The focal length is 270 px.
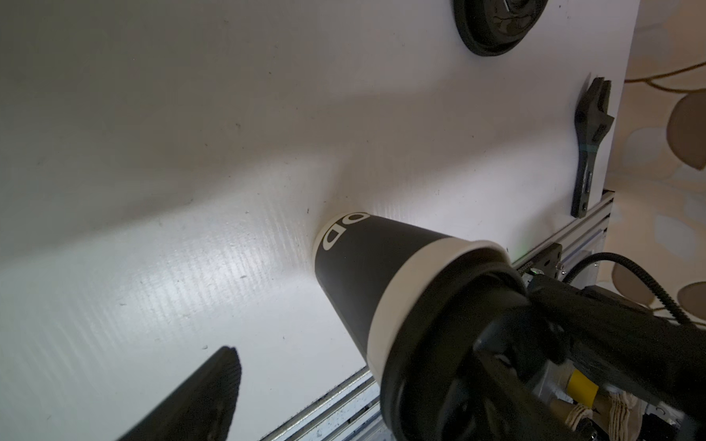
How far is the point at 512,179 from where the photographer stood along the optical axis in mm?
312

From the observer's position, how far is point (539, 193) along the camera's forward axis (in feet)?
1.15

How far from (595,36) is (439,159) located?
0.29 meters

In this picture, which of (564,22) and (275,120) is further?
(564,22)

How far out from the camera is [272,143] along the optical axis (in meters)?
0.17

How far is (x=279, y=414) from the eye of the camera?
0.729 ft

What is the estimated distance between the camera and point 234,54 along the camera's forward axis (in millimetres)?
143

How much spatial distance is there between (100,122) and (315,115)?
0.11 metres

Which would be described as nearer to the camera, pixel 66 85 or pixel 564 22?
pixel 66 85

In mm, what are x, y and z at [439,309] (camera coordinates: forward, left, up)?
(101, -33, -32)

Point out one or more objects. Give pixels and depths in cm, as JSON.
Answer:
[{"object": "lid", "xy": [407, 389], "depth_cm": 10.1}, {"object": "takeout coffee", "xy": [377, 273], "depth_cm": 12.9}]

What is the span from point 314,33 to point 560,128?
1.119 feet

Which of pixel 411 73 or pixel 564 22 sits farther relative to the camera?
pixel 564 22

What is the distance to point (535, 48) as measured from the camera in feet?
0.89

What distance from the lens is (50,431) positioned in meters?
0.15

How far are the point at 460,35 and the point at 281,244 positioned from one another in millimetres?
216

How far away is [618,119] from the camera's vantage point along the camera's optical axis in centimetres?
46.6

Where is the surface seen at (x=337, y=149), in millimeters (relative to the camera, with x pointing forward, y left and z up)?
(188, 11, 48)
